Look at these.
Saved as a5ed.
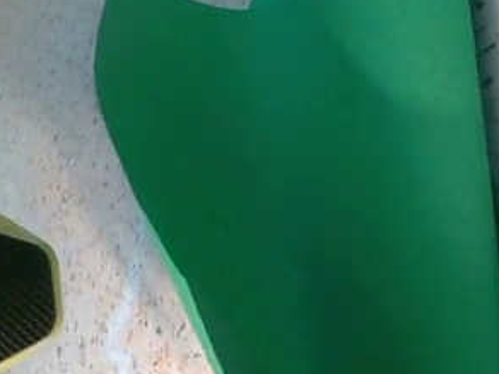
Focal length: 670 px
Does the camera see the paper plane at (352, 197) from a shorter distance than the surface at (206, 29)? yes
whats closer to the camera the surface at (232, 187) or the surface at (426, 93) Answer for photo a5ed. the surface at (426, 93)
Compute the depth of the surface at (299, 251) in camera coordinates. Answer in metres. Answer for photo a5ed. approximately 0.113 meters
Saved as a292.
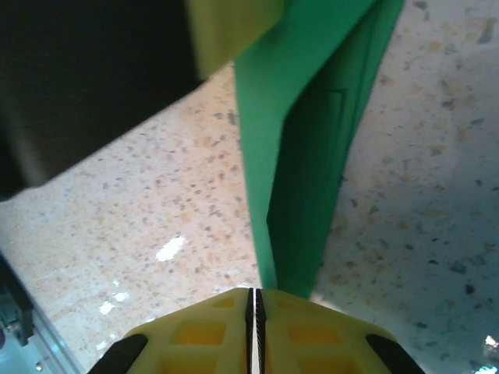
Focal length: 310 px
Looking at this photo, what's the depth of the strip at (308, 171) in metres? approximately 0.087 meters
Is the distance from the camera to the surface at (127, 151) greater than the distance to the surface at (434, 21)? yes
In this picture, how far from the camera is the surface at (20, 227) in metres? approximately 0.269 meters
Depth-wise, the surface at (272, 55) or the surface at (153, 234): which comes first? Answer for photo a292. the surface at (272, 55)
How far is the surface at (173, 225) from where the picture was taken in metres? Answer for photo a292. approximately 0.135 meters
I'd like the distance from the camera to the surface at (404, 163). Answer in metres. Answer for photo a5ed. approximately 0.097 meters
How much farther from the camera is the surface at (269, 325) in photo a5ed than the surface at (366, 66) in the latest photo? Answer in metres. 0.035 meters
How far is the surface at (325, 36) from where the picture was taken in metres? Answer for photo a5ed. approximately 0.121 meters
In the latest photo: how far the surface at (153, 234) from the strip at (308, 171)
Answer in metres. approximately 0.091 meters
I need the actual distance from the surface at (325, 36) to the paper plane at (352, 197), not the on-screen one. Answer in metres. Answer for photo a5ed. approximately 0.032 meters
